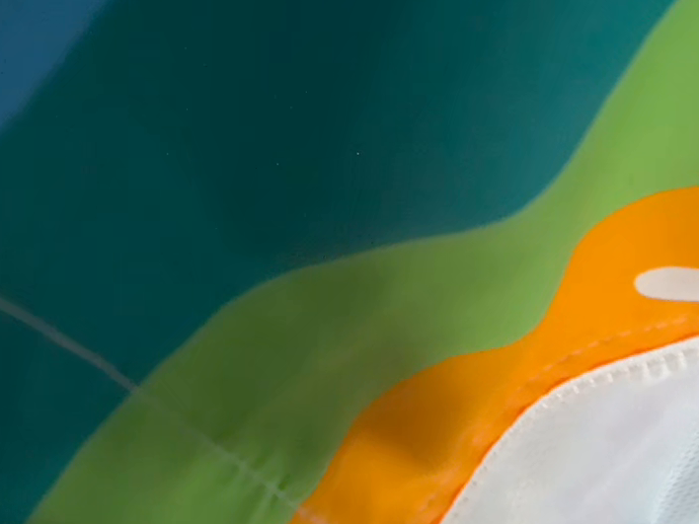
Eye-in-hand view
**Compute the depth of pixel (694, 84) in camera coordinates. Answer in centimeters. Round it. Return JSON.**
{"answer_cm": 7}

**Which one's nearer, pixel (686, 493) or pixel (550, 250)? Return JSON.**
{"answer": "pixel (550, 250)"}

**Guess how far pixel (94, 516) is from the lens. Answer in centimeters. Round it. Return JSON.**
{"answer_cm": 7}

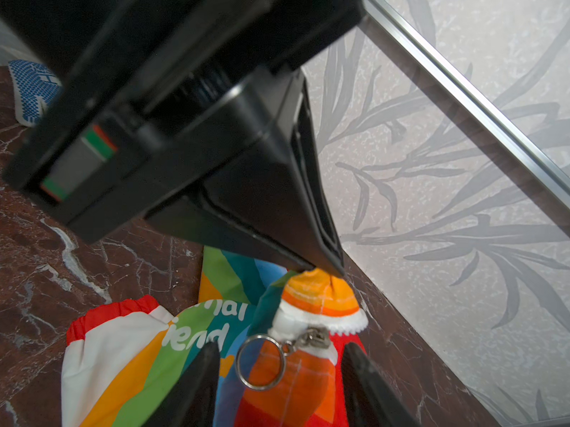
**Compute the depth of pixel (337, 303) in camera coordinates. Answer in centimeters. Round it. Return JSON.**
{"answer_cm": 11}

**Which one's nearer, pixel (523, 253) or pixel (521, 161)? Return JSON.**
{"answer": "pixel (521, 161)"}

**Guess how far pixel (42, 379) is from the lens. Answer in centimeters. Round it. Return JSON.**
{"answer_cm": 19}

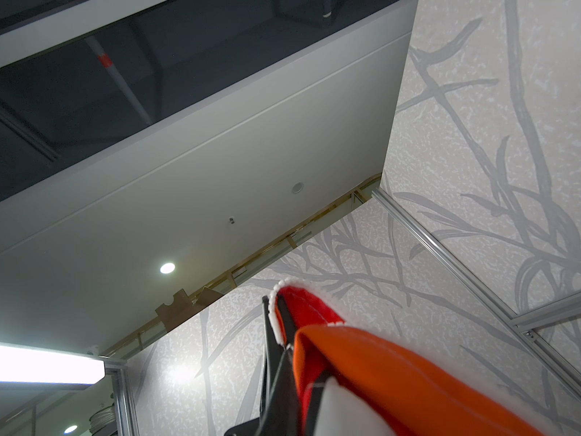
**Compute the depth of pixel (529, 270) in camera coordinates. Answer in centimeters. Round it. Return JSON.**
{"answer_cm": 55}

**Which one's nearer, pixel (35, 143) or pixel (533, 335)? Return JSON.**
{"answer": "pixel (533, 335)"}

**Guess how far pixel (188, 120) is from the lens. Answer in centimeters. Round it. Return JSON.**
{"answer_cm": 152}

